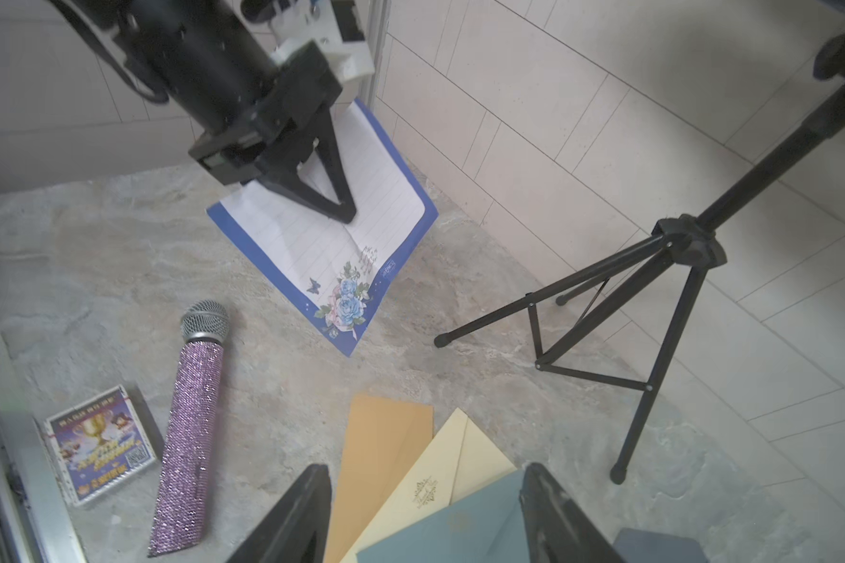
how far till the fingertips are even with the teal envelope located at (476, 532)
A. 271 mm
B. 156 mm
B
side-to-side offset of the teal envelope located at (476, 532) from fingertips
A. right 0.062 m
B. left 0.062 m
A
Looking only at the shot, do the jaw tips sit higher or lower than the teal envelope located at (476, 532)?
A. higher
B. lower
A
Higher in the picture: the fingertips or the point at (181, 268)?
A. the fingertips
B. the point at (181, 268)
B
